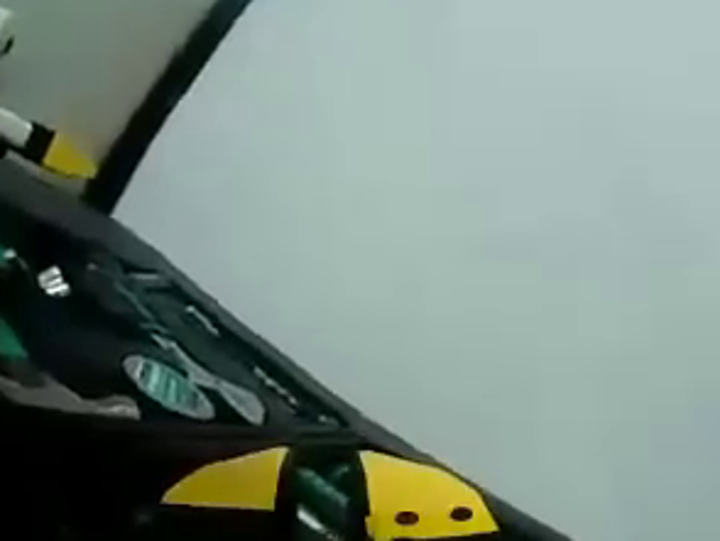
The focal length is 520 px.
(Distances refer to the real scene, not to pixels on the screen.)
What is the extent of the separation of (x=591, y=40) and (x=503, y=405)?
1.745 ft

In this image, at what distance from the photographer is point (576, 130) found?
64.4 cm

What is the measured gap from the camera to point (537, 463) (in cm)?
56.7

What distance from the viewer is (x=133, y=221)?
94.2 cm

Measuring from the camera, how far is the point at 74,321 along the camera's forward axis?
254mm

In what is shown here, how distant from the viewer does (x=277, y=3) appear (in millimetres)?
947

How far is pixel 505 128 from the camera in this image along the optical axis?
27.10 inches

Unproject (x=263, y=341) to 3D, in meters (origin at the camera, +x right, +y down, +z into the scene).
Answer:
(-0.140, 0.105, 0.741)

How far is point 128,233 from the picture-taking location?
86.9 centimetres

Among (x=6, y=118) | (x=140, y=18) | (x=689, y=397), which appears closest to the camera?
(x=6, y=118)

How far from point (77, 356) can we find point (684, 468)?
615mm

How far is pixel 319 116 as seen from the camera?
0.823m

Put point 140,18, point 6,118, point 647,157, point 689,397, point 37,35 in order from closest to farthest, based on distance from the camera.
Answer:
point 6,118 < point 689,397 < point 647,157 < point 37,35 < point 140,18

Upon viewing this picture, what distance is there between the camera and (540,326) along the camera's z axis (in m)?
0.610

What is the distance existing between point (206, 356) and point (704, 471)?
55.9cm

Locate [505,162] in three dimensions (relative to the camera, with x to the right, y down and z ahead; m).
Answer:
(0.200, -0.144, 0.676)

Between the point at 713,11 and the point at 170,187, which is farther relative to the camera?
the point at 170,187

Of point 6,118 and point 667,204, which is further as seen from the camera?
point 667,204

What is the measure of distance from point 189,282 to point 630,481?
0.708 meters

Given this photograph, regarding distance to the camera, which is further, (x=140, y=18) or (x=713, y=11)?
(x=140, y=18)

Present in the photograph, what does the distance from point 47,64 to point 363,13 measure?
0.588 m

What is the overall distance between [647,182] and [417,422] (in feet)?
1.398

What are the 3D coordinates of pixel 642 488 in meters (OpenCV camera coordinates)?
(0.333, 0.264, 0.507)
